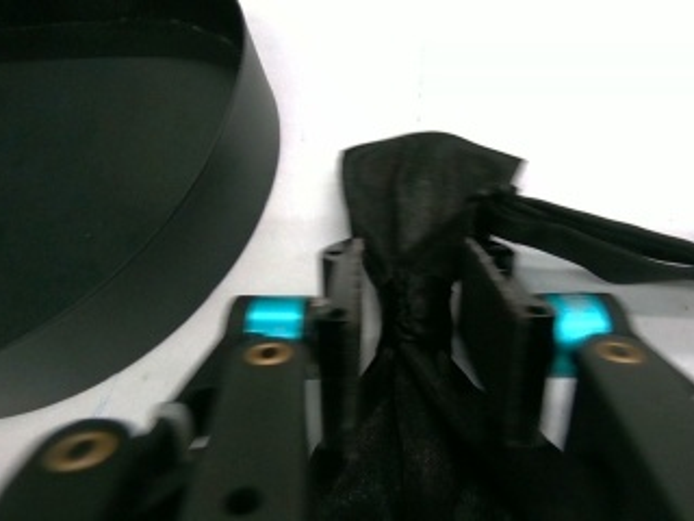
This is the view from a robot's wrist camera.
Operator: Distance of the spot at pixel (653, 189) from camera < 5 cm? Return a boolean.
Robot: false
Operator: Now find how far the spot at pixel (235, 161) is from the spot at pixel (220, 246). In cm, please. A rough figure will do.
Robot: about 2 cm
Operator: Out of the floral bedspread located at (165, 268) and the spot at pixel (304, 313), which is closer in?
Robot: I'd need a view that shows the floral bedspread, and this one doesn't.
Operator: Locate the tray wall and estimate the distance from the camera (cm).
Robot: (239, 163), 12 cm
